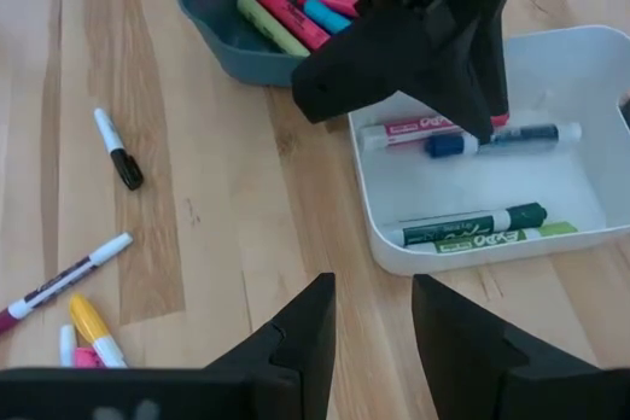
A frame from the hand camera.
**how much sideways and how much vertical for the gripper to target the grey bin at (251, 58)
Report lengths in inches. Digits only. Count right and up as positive.**
[-3.1, 2.6]

**Up or down, going by the wrist camera, to point the end effector at the marker at (23, 307)?**
down

**Quick one: lateral offset from the jaws to the marker at (23, 307)? Report lengths in inches. Digits only. Positive means right.**
-8.9

**Along the approach axis, how far is the marker at (23, 307) ahead of the jaws? Report lengths in inches. Digits only.**
5.2

